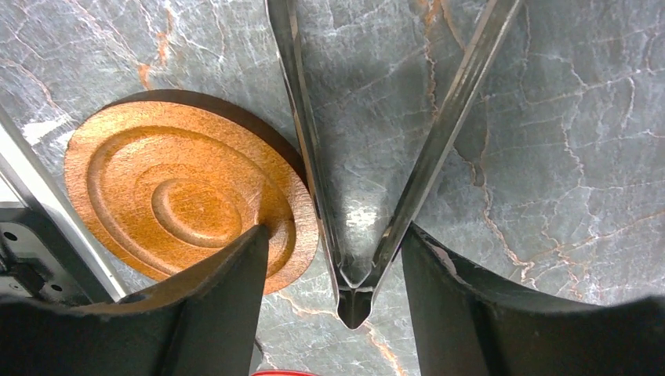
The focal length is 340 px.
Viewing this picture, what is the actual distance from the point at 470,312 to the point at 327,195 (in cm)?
8.4

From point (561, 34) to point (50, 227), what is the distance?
23.7 centimetres

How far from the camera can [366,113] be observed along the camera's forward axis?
122mm

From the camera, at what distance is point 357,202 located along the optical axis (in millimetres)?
146

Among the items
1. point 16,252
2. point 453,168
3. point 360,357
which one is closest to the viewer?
point 453,168

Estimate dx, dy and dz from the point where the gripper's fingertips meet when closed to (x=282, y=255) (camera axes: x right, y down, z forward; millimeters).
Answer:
(-23, 12, 6)

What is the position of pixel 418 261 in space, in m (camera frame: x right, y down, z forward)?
(0.028, 0.025, 0.116)

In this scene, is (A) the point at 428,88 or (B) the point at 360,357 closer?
(A) the point at 428,88

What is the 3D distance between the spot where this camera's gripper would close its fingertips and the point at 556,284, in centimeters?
11.4

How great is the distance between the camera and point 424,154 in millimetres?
129

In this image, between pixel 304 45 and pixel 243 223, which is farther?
pixel 243 223

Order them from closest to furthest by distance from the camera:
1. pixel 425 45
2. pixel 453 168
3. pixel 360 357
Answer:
pixel 425 45
pixel 453 168
pixel 360 357

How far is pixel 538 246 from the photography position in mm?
151

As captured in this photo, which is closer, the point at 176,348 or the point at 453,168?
the point at 176,348

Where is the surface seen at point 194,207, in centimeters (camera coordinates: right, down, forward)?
(-6.2, 0.8, 14.7)

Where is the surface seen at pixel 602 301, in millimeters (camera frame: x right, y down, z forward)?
(134, 57, 170)

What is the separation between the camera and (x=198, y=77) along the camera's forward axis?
0.391ft

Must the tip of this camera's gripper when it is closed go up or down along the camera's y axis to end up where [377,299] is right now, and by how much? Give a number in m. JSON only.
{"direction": "down", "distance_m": 0.042}

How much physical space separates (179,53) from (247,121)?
3.1 centimetres

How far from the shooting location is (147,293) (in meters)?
0.078

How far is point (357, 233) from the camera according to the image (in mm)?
157

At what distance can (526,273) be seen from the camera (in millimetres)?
163

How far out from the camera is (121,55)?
0.117 metres

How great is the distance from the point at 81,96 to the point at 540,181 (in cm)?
18.0

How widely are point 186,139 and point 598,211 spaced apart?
16.5cm

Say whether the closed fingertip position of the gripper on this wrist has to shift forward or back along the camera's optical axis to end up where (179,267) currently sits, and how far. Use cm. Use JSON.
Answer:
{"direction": "forward", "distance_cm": 1.8}
